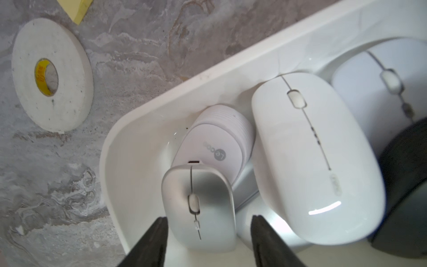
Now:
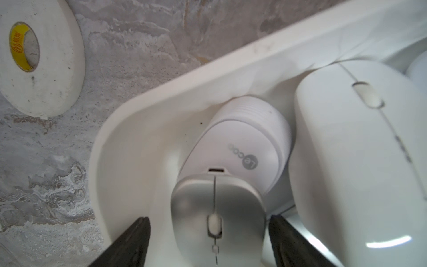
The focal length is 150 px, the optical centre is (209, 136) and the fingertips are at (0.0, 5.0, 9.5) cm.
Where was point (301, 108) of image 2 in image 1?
[254, 112]
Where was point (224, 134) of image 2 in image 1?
[199, 134]
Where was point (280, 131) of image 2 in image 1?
[242, 130]
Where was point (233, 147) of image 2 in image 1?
[206, 144]
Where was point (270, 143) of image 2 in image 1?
[234, 139]
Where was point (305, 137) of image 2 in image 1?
[257, 133]
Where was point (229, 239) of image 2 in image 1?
[206, 214]
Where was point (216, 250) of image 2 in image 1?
[198, 225]
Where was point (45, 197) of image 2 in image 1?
[61, 201]
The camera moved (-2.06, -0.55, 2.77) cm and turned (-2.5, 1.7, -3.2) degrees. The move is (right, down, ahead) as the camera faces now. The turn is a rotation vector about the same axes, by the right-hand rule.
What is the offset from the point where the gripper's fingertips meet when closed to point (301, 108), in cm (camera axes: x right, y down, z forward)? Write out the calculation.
In image 1: (254, 112)
Lens distortion: small
Corrected for the turn = (254, 112) rotated by (2.5, -1.7, 3.2) degrees = (251, 108)
Shift in x = 251 - 301 = -50 px
Pixels from centre = 251 - 209 = 42 px
Depth = (focal length * move right - pixels from centre * move ahead) / shift = (150 * (-2.06) - 42 * 2.77) / (-50) = (-309 - 116.34) / (-50) = -425.34 / (-50) = 8.5 cm
Right of the camera = (x - centre x) * depth / focal length = (301 - 209) * 8.5 / 150 = 5.2 cm
Down from the camera = (y - centre y) * depth / focal length = (108 - 136) * 8.5 / 150 = -1.6 cm
Offset = (right, down, depth) - fingertips = (5.2, -1.6, 8.5) - (0.0, 5.0, 9.5) = (5.2, -6.6, -1.0) cm
If I closed now, would that point be between the fingertips? no
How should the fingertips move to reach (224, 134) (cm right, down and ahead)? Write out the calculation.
In image 1: (199, 134)
Lens distortion: small
Corrected for the turn = (199, 134) rotated by (2.5, -1.7, 3.2) degrees = (195, 127)
Shift in x = 195 - 224 = -29 px
Pixels from centre = 195 - 209 = -14 px
Depth = (focal length * move right - pixels from centre * move ahead) / shift = (150 * (-2.06) - (-14) * 2.77) / (-29) = (-309 - (-38.78)) / (-29) = -270.22 / (-29) = 9.3 cm
Right of the camera = (x - centre x) * depth / focal length = (224 - 209) * 9.3 / 150 = 0.9 cm
Down from the camera = (y - centre y) * depth / focal length = (134 - 136) * 9.3 / 150 = -0.1 cm
Offset = (right, down, depth) - fingertips = (0.9, -0.1, 9.3) - (0.0, 5.0, 9.5) = (0.9, -5.1, -0.2) cm
If I closed now, would that point be between the fingertips? no
